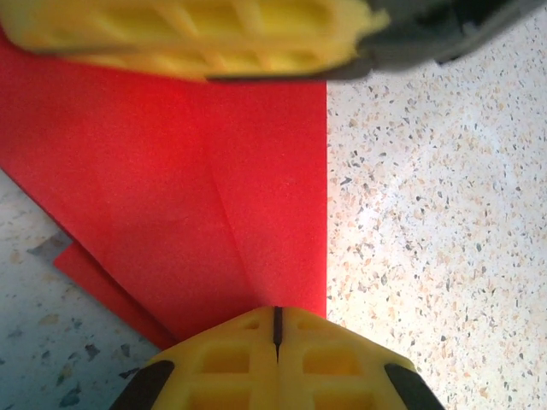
Find the depth of the spot at pixel (472,111).
A) 8.4 centimeters
B) 16.3 centimeters
B
Find the depth of the paper seen at (214,188).
A) 9.3 centimeters
B) 5.5 centimeters
A
Find the depth of the spot at pixel (491,289).
A) 15.1 centimeters
B) 9.5 centimeters
A
